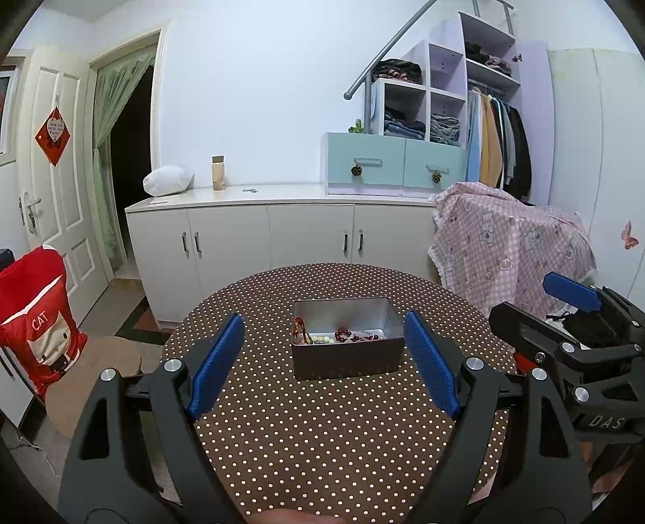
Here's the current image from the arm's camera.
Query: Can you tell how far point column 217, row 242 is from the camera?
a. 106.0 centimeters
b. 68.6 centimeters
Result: a
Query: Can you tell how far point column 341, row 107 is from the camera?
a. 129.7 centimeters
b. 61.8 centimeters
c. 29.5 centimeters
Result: a
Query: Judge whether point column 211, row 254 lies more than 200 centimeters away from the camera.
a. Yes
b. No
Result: b
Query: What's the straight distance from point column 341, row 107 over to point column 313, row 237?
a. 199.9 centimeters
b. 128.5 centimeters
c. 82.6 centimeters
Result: c
